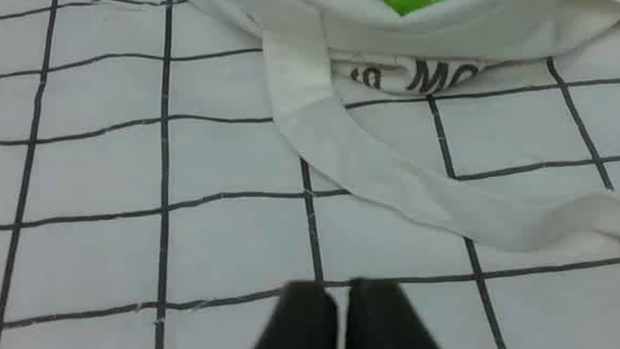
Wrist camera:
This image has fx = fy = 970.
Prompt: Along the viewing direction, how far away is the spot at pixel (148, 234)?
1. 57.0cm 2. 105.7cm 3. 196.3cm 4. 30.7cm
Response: 4.

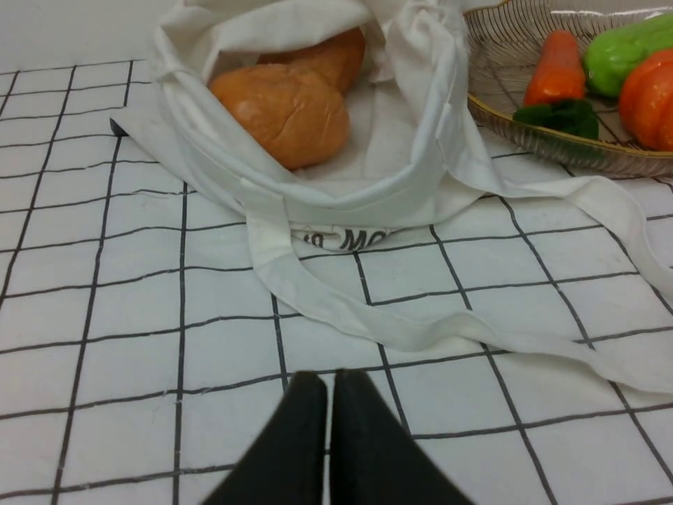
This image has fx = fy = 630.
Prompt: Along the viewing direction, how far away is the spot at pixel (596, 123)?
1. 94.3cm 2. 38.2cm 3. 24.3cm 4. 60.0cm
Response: 2.

